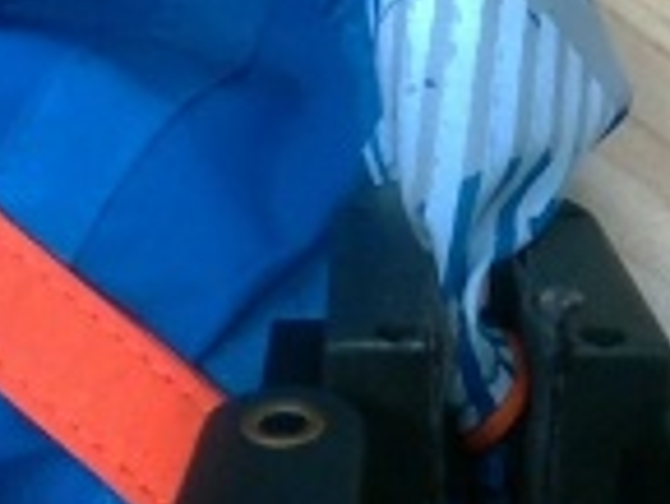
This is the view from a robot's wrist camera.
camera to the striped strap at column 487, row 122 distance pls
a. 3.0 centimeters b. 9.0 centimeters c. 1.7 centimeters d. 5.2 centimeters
b. 9.0 centimeters
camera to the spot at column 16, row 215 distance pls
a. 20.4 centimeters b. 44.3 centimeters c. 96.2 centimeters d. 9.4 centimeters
d. 9.4 centimeters
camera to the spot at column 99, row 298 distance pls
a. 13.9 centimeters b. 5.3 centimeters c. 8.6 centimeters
c. 8.6 centimeters
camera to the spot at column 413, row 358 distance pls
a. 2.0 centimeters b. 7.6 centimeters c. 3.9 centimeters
b. 7.6 centimeters
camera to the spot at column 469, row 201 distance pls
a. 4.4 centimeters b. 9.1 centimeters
b. 9.1 centimeters
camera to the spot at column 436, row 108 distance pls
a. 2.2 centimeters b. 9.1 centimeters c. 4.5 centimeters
b. 9.1 centimeters
